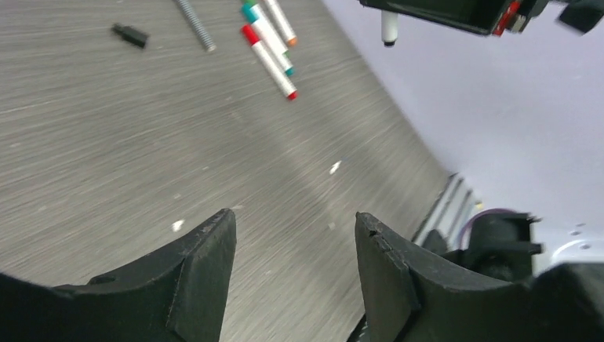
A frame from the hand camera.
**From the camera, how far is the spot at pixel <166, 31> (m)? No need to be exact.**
0.39 m

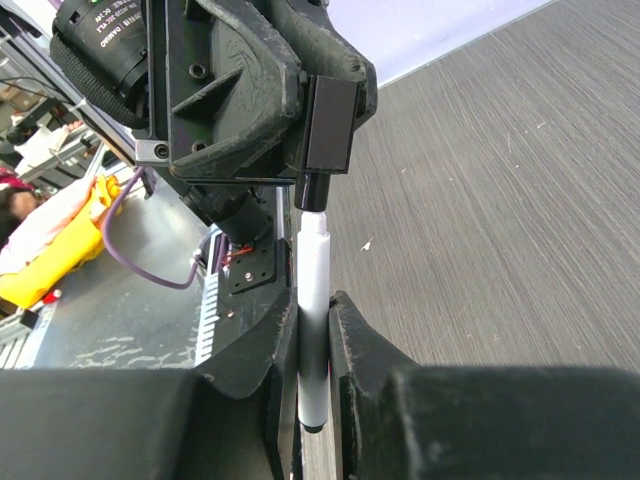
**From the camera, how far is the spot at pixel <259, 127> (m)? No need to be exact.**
0.11 m

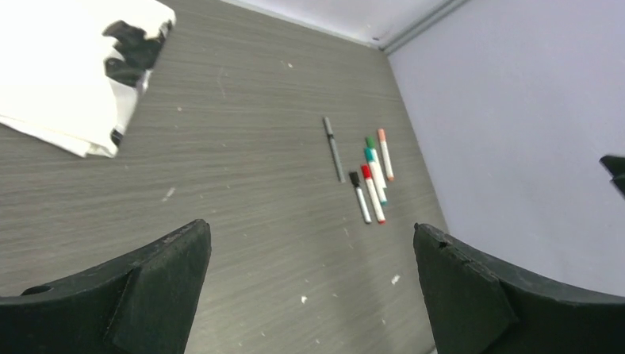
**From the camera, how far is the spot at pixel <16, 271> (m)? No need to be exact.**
0.30 m

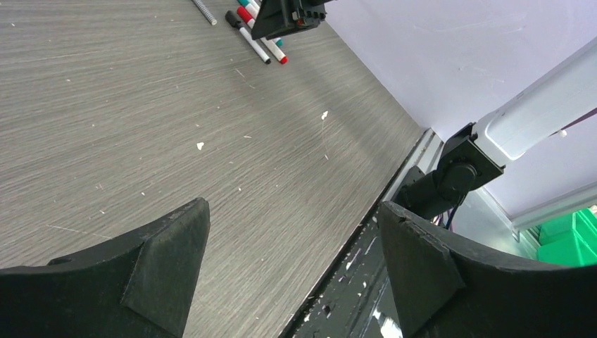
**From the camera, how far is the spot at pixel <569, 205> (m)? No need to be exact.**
0.63 m

